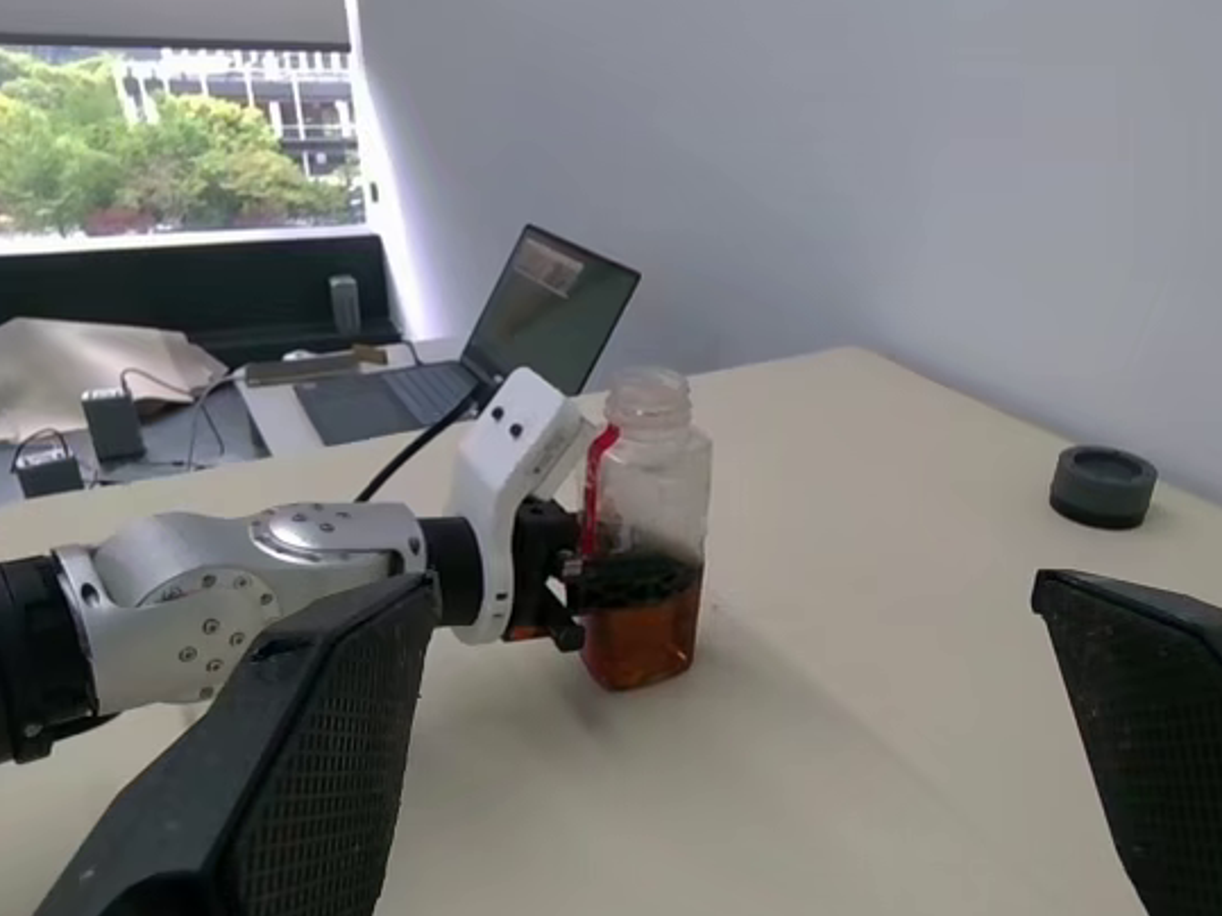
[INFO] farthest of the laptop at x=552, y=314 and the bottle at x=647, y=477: The laptop.
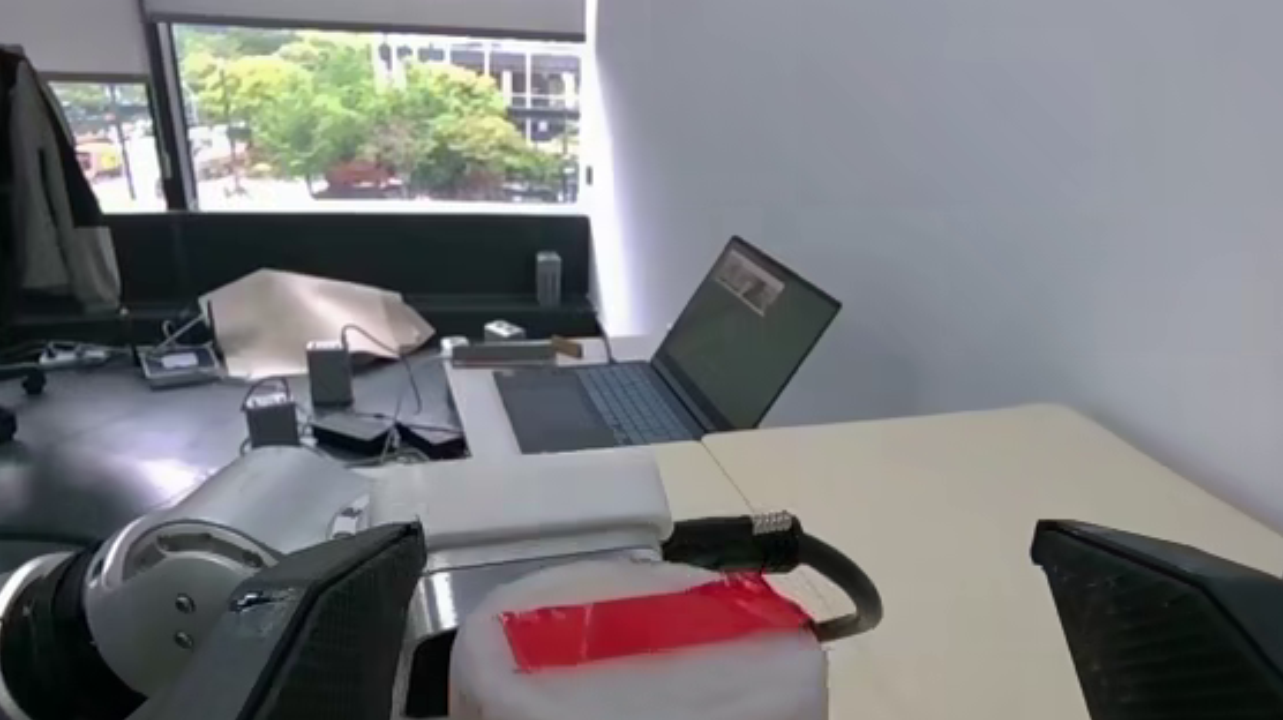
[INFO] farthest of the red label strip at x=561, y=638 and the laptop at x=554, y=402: The laptop.
